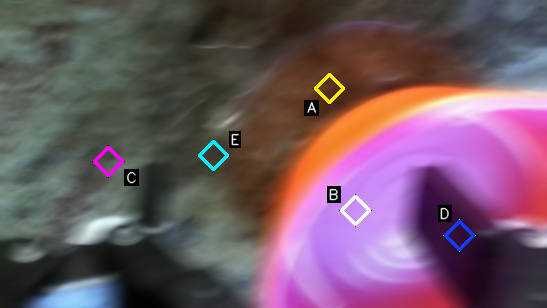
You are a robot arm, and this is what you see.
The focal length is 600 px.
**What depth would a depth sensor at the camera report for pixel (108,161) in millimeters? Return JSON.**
{"value_mm": 201}

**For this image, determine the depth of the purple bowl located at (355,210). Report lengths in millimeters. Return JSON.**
{"value_mm": 220}

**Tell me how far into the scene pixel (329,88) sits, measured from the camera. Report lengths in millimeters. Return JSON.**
{"value_mm": 205}

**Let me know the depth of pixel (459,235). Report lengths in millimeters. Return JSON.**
{"value_mm": 146}

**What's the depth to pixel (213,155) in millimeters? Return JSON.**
{"value_mm": 207}

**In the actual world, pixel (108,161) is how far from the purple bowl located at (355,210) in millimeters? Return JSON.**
{"value_mm": 89}

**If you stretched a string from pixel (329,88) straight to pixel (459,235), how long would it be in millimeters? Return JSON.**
{"value_mm": 75}

